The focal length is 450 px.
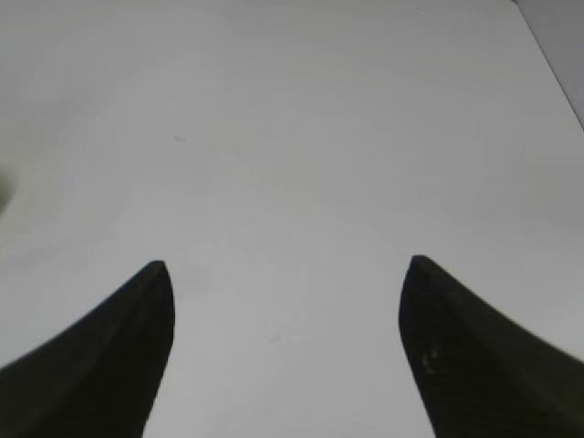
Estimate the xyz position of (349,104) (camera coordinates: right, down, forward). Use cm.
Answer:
(5.8, -10.2, 46.6)

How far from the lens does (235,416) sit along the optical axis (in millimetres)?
288

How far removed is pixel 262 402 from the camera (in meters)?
0.292

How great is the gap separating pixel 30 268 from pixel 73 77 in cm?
23.9

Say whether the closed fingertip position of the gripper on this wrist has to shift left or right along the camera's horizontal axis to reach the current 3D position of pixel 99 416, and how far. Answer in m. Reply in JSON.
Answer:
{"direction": "left", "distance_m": 0.031}

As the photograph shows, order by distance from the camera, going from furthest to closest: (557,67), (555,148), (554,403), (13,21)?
(13,21), (557,67), (555,148), (554,403)

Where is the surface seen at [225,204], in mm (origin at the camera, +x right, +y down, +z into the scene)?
(-59, 2, 389)

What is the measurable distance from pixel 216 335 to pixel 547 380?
276mm

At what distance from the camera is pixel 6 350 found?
313 mm

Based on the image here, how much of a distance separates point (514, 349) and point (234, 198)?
12.93 inches

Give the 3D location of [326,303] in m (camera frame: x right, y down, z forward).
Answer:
(0.024, 0.075, 0.333)

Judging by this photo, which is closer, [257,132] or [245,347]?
[245,347]

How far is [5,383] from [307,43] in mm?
514

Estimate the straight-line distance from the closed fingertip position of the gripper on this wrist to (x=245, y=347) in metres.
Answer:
0.210

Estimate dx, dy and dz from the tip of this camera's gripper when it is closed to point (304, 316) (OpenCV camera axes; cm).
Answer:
(0.9, 5.8, 20.6)

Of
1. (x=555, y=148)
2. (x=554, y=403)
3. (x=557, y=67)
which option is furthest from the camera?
(x=557, y=67)

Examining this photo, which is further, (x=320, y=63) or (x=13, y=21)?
(x=13, y=21)

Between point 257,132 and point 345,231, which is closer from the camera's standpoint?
point 345,231

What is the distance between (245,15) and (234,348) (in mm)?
422

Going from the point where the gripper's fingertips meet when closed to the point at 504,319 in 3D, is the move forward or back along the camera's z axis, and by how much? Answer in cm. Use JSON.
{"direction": "back", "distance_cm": 3.2}

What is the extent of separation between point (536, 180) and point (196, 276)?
1.004ft

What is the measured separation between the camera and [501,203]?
0.386m

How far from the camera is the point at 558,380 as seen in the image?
0.068 meters

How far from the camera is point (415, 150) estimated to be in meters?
0.426

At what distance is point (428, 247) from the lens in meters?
0.361

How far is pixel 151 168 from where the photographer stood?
41.4 cm

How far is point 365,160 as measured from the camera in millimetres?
418
